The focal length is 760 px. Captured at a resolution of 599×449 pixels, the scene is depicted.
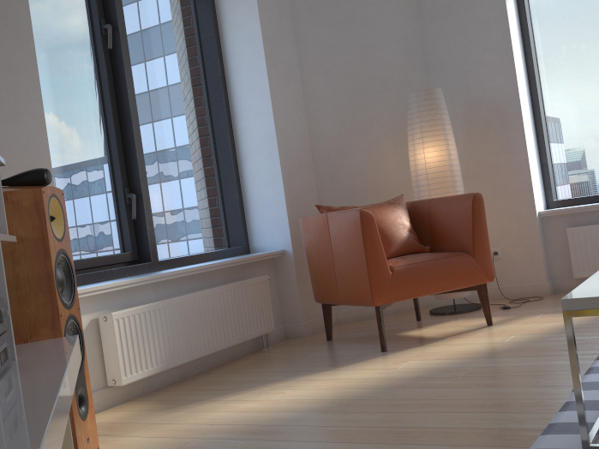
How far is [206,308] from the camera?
430cm

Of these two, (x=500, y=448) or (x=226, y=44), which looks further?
(x=226, y=44)

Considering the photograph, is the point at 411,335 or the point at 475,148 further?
the point at 475,148

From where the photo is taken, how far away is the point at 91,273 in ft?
13.1

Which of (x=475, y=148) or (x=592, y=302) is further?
(x=475, y=148)

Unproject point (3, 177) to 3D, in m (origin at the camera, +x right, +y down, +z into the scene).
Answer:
(-1.24, -0.20, 3.18)

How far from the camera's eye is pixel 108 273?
13.4ft

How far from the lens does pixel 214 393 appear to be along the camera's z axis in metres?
3.69

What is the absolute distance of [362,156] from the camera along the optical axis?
18.3 ft

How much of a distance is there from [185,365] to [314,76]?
93.3 inches

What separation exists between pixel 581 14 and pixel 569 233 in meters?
1.64

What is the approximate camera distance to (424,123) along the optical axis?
204 inches

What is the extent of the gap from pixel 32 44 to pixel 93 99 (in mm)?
938

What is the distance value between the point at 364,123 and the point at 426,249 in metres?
1.35

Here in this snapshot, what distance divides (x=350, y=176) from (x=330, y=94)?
0.61 meters

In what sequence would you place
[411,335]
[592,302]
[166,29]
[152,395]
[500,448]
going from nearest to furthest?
[592,302]
[500,448]
[152,395]
[411,335]
[166,29]

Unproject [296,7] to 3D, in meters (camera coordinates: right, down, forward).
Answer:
(-0.02, -1.57, 5.48)

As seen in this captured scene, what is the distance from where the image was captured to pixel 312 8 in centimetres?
551

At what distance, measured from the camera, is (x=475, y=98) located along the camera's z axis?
555 centimetres

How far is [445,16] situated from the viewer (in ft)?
18.4

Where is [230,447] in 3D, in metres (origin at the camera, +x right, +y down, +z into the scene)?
(-0.25, 0.80, 2.73)

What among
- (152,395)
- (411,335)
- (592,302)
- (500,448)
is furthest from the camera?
(411,335)

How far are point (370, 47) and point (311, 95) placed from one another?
59 centimetres
